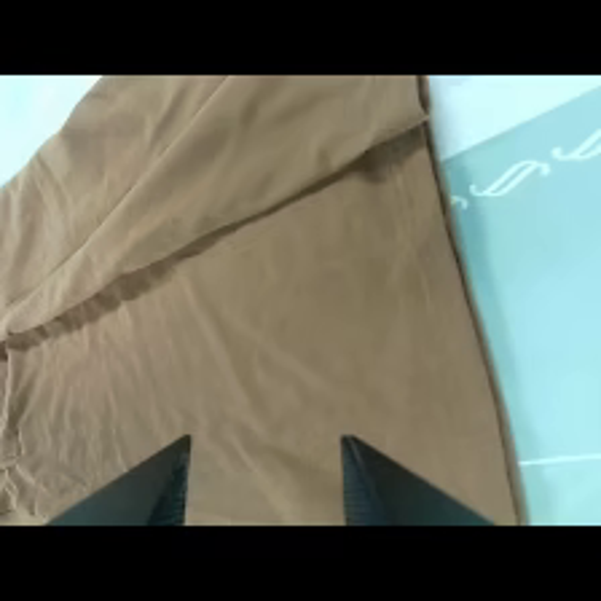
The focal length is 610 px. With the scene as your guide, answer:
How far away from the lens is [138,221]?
0.43 metres

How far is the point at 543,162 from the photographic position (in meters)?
0.24

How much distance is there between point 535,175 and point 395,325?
9.1 cm

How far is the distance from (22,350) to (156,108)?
284 millimetres

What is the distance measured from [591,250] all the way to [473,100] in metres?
0.08

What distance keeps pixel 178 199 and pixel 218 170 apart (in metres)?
0.04

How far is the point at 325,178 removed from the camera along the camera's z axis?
31.5 cm

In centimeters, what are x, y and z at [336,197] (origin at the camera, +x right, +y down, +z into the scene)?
(3.9, -7.0, 31.3)

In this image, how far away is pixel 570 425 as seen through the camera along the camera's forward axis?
24.8cm

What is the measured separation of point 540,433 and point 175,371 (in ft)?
0.79

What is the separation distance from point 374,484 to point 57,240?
41.4 centimetres

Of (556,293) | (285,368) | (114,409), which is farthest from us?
(114,409)

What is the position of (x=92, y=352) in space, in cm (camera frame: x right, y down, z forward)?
(-13.4, 1.5, 49.0)

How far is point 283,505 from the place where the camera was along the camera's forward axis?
36.3cm

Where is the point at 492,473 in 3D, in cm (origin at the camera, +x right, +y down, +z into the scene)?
(10.3, 6.2, 27.3)

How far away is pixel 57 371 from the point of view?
534 millimetres

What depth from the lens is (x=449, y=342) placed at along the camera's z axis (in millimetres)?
280

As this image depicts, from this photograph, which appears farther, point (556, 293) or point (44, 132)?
point (44, 132)

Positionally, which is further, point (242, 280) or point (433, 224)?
point (242, 280)

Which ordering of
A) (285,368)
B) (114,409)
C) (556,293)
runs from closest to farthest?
(556,293), (285,368), (114,409)

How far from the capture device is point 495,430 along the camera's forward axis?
27.0 cm

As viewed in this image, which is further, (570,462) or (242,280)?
(242,280)

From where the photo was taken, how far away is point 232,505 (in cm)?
39.2
